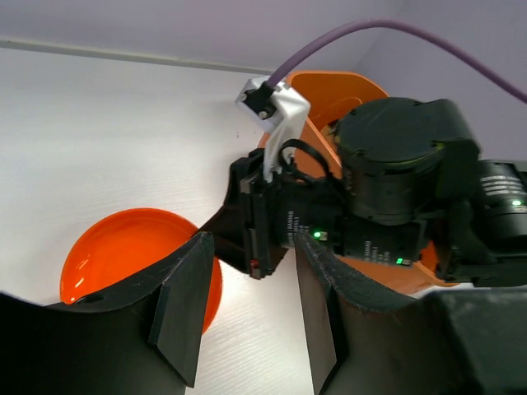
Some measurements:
The orange plate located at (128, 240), left or right of the fingertips, and how much? Use centimetres. Format: JSON Positive means right.
Answer:
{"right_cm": -15.1}
How far forward of the tool tip is the orange plate, along the tool axis? Use centimetres. Format: JSON
Answer:
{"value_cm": 11.7}
